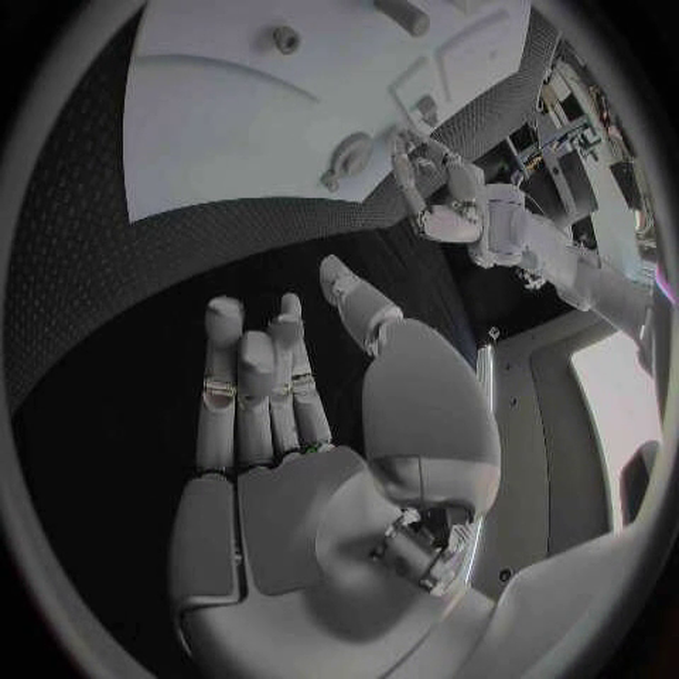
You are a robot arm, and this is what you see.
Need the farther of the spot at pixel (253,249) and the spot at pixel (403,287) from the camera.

The spot at pixel (403,287) is further.

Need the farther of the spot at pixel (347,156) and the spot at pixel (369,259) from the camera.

The spot at pixel (369,259) is further.

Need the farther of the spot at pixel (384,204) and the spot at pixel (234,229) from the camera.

The spot at pixel (384,204) is further.

